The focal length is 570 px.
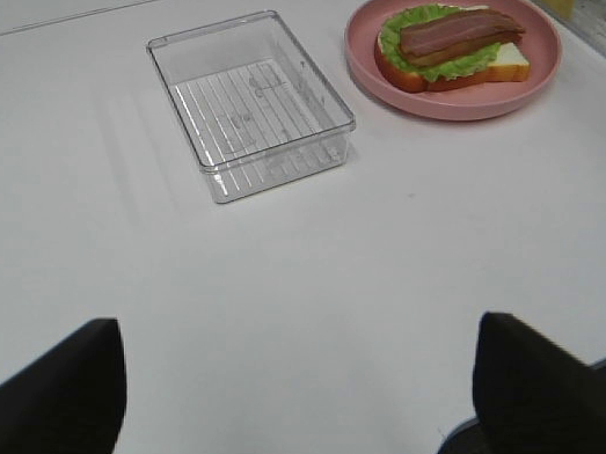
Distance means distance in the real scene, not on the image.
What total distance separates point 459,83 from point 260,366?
33.1cm

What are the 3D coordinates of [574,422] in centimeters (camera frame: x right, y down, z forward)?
(3.9, 2.8, 8.5)

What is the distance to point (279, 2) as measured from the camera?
668 millimetres

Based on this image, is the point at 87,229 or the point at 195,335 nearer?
the point at 195,335

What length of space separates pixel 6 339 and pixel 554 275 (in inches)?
15.36

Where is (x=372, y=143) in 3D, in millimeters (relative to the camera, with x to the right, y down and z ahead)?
(63, -76, 516)

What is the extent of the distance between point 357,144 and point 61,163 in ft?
0.865

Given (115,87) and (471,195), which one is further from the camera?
(115,87)

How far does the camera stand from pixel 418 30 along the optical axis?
0.558 meters

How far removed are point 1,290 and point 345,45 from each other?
1.240 feet

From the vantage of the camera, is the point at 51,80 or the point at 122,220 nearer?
the point at 122,220

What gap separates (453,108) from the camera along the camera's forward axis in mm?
508

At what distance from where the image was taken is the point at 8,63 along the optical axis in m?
0.603

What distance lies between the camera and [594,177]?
1.582 feet

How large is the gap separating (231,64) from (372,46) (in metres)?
0.149

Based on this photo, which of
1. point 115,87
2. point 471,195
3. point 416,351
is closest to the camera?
point 416,351

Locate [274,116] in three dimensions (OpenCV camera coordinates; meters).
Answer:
(-0.028, -0.105, 0.540)

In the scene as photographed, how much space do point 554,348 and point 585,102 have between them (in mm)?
514

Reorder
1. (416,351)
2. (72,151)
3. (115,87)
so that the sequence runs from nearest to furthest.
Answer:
1. (416,351)
2. (72,151)
3. (115,87)

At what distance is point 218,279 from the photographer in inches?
16.77

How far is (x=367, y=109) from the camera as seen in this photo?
54.4cm

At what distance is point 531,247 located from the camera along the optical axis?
0.439m

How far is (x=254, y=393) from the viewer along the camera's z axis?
371 mm
